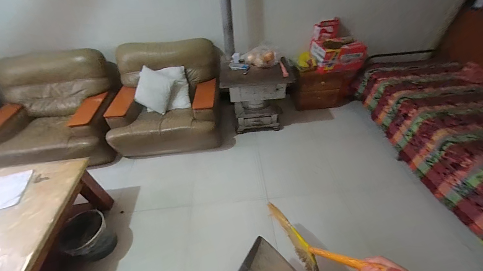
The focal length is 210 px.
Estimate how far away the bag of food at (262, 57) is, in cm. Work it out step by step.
Opposite edges: (242, 57), (278, 57)
Actual span ~ 31.4 cm
Span in the image = 278 - 242 = 36 px
Depth = focal length * actual span / span in the image = 210 * 31.4 / 36 = 183.2 cm
